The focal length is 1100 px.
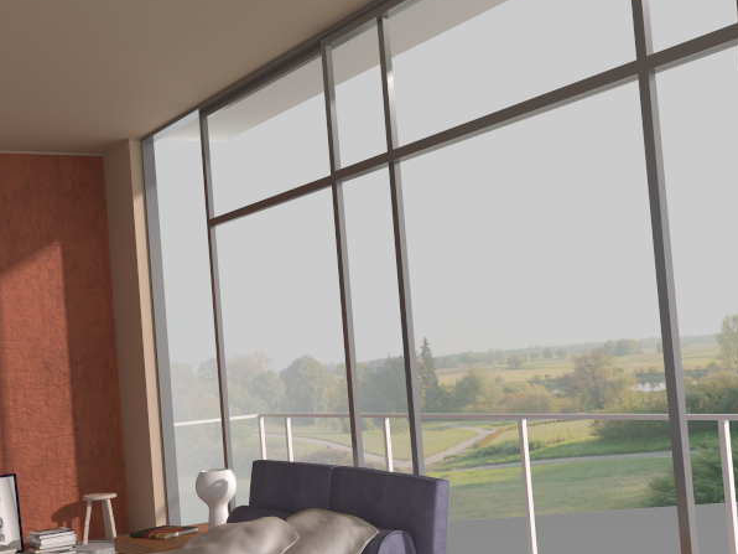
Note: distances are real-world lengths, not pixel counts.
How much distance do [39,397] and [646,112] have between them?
559 cm

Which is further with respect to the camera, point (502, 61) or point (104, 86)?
point (502, 61)

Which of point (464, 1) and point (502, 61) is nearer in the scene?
point (464, 1)

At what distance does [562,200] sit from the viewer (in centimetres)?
2436

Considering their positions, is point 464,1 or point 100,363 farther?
point 100,363

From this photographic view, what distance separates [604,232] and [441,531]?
20587 mm

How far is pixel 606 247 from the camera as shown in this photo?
24162 millimetres

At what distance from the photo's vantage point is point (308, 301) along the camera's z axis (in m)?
25.0

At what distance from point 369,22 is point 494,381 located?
19415mm

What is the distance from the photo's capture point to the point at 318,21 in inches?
221

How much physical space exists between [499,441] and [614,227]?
5.39 m

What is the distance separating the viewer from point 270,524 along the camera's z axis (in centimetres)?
463

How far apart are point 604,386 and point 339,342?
5.99 m

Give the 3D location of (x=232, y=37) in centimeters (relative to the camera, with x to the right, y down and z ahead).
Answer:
(-71, -124, 578)

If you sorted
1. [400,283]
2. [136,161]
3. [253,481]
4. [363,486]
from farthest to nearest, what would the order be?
[136,161] > [253,481] > [400,283] > [363,486]

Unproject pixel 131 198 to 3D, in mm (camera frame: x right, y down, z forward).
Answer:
(-1711, -562, 8019)

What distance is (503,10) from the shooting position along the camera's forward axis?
24.8m

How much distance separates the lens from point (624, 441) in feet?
78.2

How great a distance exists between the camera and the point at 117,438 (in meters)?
8.34

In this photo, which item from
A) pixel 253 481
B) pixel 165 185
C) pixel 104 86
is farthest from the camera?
pixel 165 185

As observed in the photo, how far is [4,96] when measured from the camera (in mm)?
6611

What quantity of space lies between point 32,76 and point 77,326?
8.34ft

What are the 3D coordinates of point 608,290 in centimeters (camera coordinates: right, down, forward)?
(530, 30, 2410)
